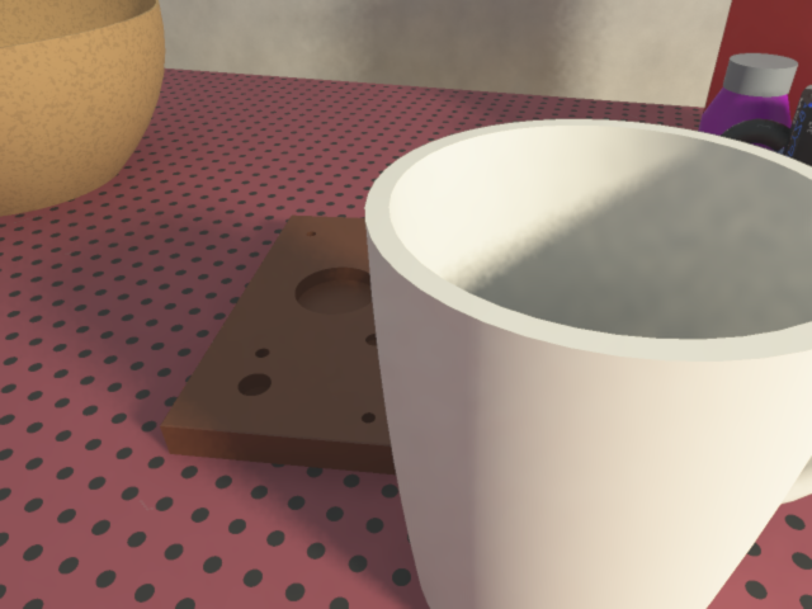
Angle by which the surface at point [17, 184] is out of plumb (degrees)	37°
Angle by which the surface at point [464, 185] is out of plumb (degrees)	1°
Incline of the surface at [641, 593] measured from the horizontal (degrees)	86°
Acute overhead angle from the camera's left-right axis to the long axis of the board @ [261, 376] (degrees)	82°
